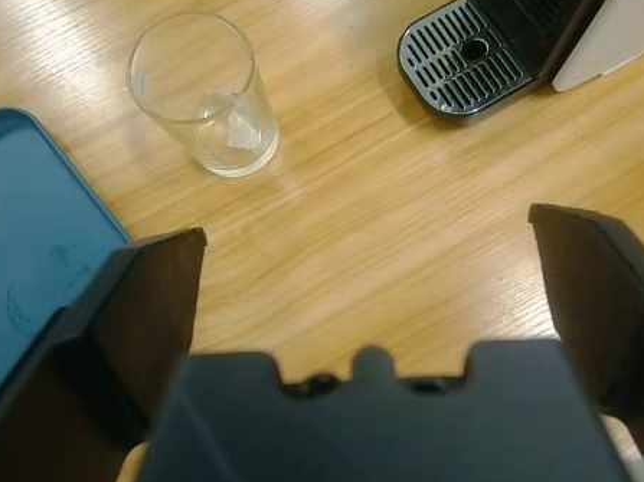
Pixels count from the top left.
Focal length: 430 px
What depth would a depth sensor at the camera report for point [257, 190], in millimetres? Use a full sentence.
The z-distance from the camera to point [257, 190] is 315 mm.

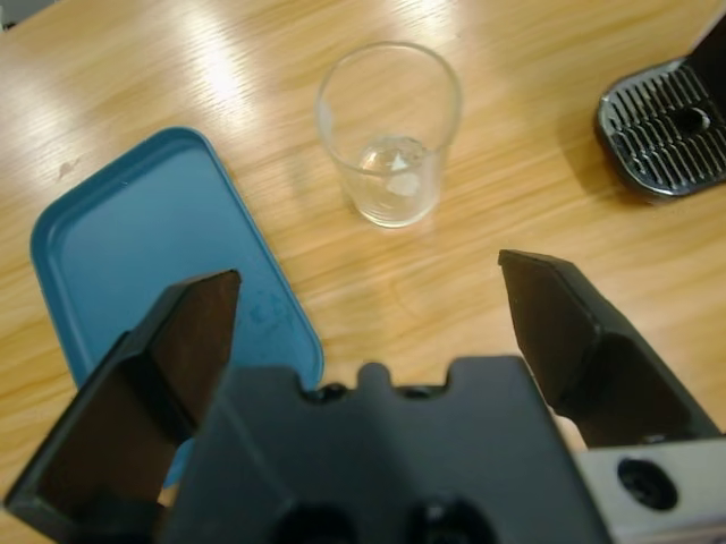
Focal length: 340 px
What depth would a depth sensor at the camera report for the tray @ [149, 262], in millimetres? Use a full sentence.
The z-distance from the camera to the tray @ [149, 262] is 256 mm.

